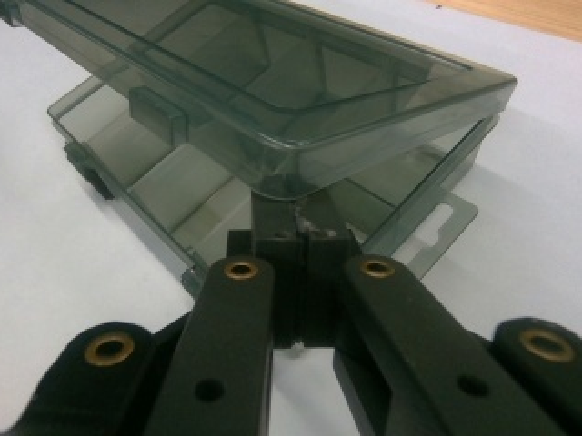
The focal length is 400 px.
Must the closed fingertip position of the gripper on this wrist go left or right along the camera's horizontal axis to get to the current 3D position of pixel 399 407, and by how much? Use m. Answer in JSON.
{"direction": "right", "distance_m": 0.017}

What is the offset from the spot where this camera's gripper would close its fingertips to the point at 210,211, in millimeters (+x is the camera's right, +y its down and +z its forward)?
(-42, -12, 97)

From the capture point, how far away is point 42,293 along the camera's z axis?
200 mm

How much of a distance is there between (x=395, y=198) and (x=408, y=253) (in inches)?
2.09

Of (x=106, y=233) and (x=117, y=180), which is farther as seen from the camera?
(x=106, y=233)

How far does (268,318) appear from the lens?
64 millimetres

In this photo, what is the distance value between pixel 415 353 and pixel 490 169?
0.165 m

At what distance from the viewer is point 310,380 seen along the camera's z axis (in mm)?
159

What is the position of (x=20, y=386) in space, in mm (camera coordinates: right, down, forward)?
(-128, 80, 174)

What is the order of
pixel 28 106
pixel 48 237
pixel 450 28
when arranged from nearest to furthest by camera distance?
1. pixel 48 237
2. pixel 450 28
3. pixel 28 106

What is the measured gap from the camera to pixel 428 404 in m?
0.050

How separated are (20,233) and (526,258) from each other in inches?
10.53

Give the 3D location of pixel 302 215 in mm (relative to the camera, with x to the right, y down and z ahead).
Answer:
(3, -1, 92)

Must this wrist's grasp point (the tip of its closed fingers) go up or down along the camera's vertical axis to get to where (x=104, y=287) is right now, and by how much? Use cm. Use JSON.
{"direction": "down", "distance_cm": 2.8}

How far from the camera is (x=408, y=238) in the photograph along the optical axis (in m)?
0.147

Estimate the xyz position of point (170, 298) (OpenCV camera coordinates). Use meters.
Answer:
(-0.059, 0.039, 0.187)

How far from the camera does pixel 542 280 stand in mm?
166

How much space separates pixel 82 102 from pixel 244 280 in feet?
0.680

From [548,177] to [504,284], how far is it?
0.059 meters

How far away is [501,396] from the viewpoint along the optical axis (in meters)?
0.051

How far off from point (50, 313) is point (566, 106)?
11.13 inches

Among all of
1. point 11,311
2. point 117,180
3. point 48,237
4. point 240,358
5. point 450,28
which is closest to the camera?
point 240,358

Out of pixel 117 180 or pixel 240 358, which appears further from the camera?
pixel 117 180

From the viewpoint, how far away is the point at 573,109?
0.208 metres

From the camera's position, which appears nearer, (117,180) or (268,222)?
(268,222)

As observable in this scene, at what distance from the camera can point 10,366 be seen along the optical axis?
0.181m

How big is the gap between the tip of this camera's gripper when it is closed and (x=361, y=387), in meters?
0.047
